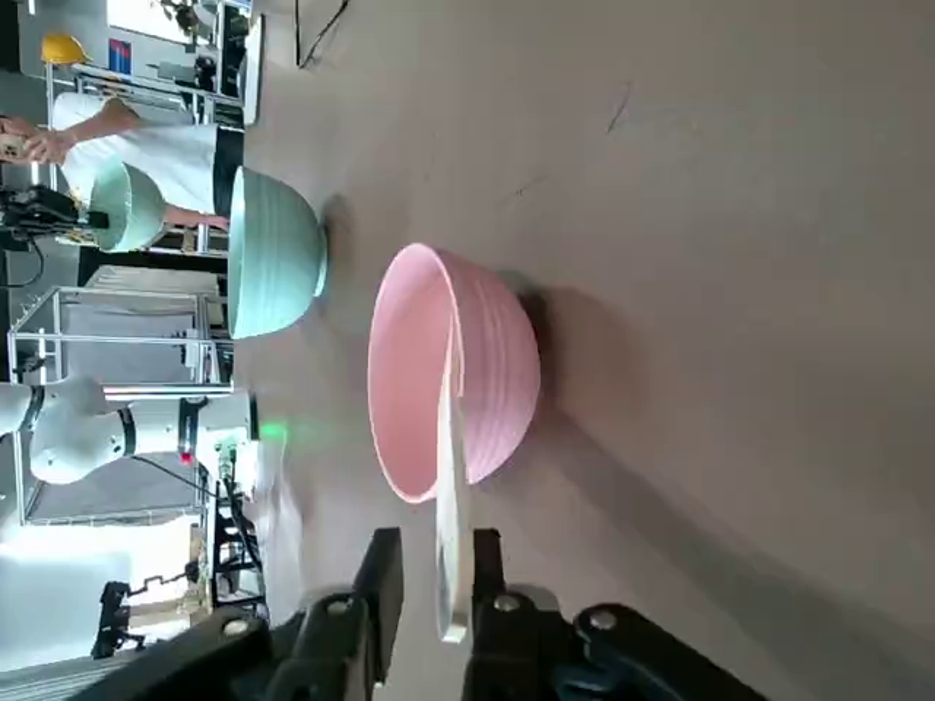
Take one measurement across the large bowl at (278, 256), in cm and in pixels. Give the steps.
True size ~ 16.2 cm
Edges: (277, 181), (277, 329)
Apparent size = 329 - 181 = 148 px
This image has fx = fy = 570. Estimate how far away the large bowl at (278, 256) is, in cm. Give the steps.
Depth = focal length * true size / apparent size = 570 * 16.2 / 148 = 62.4 cm
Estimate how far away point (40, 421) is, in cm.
104.1
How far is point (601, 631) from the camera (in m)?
0.098
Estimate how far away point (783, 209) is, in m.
0.161
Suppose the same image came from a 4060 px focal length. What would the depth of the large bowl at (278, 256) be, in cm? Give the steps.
Depth = focal length * true size / apparent size = 4060 * 16.2 / 148 = 444.4 cm
